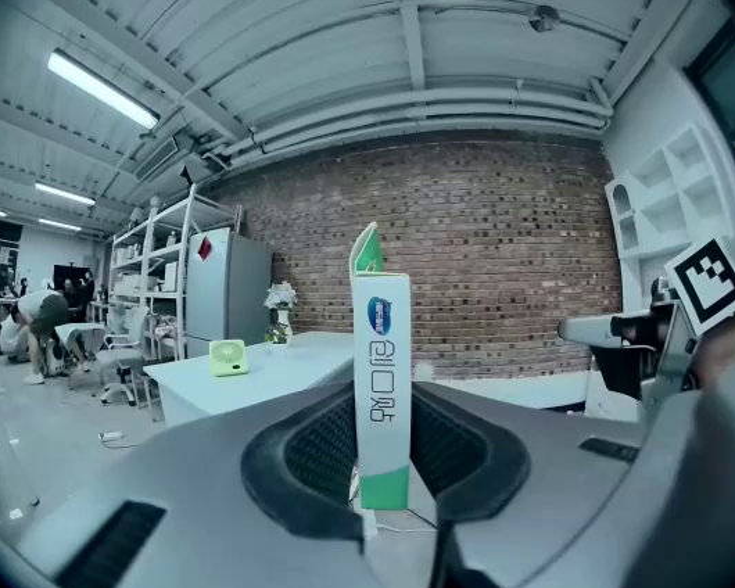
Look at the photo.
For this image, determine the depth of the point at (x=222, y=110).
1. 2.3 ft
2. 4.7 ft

2.

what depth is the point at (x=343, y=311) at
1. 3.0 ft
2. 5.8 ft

2.

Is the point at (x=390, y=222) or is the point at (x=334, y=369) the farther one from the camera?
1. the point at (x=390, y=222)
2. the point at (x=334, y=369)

1.

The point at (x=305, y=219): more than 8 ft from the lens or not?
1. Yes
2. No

2.

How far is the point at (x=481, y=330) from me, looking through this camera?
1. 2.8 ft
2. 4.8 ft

2.

